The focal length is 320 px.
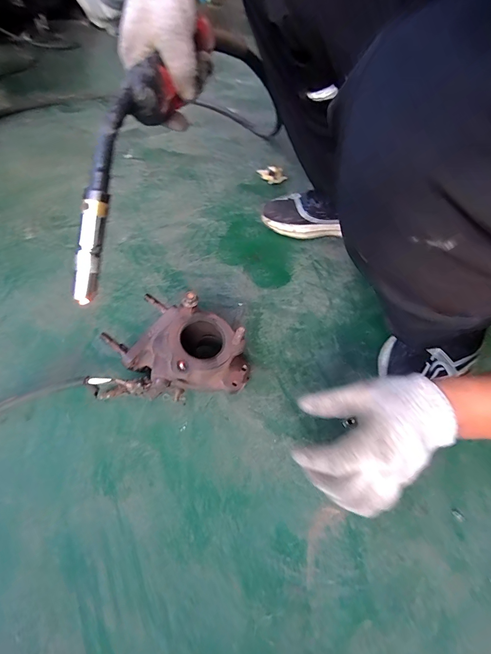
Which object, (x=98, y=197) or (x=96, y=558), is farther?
(x=96, y=558)

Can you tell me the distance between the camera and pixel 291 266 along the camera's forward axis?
620mm

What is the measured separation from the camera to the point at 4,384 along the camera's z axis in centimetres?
43.9

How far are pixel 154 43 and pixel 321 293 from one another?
0.420m

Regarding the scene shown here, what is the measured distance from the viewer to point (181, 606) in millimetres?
325

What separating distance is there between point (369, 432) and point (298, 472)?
0.127m

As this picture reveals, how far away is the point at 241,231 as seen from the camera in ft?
2.208

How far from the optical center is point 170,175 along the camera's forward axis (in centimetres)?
78.8

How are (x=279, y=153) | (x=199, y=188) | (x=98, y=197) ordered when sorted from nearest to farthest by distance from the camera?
(x=98, y=197)
(x=199, y=188)
(x=279, y=153)

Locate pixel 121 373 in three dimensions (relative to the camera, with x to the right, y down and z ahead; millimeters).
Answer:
(-179, 64, 469)

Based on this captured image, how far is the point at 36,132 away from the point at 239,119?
0.592 m

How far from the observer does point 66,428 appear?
1.361 ft

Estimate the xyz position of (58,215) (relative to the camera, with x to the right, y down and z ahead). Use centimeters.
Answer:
(-39.4, -23.7, 66.3)

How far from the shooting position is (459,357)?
45.0cm

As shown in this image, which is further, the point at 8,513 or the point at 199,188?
the point at 199,188

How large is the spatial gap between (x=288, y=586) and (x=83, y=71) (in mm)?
1747

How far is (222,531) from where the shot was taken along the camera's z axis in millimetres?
365

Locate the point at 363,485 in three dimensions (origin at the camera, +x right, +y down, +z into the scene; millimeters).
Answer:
(110, 146, 314)

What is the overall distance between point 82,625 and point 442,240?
42.9 centimetres

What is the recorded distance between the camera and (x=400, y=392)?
1.091ft

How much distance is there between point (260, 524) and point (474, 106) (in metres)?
0.397

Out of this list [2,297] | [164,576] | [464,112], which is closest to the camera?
[464,112]

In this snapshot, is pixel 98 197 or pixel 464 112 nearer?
pixel 464 112
